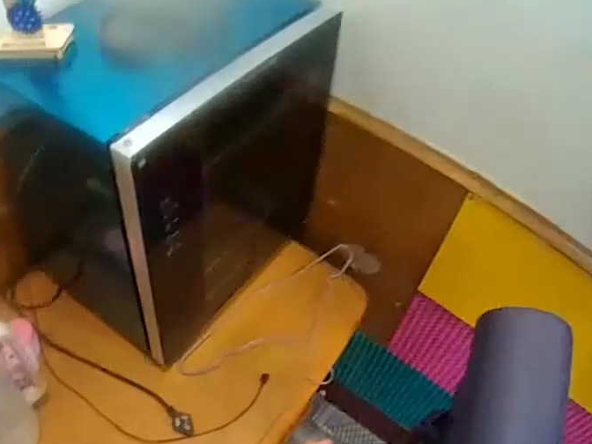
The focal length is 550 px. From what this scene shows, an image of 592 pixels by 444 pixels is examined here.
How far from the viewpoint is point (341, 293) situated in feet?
3.255

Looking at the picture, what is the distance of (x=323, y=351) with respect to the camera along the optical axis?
91.7 centimetres

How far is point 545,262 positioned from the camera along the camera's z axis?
84.0 cm

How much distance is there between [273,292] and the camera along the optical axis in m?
0.965

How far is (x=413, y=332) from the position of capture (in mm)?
1075

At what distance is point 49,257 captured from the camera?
933 mm

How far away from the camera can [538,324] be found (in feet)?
1.595

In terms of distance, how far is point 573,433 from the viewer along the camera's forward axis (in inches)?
34.79

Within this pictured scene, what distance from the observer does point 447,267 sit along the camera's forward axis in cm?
91.2
